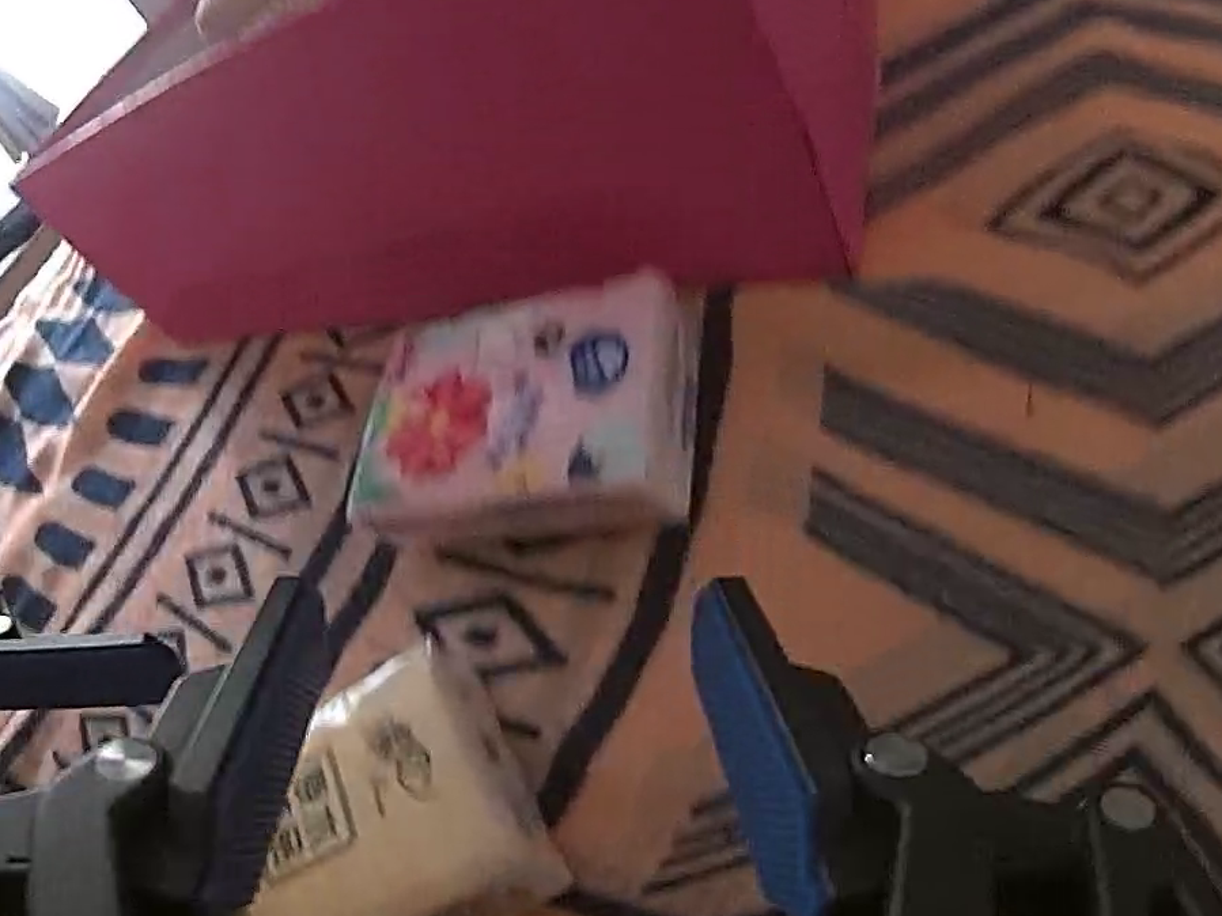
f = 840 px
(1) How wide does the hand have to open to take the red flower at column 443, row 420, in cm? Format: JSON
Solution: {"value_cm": 2.6}
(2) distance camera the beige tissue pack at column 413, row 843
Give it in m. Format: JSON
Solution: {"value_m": 0.123}
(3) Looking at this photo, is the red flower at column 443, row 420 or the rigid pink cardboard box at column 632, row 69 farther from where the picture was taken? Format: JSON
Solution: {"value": "red flower"}
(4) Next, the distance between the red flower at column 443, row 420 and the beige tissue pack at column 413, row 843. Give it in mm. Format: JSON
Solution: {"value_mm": 90}
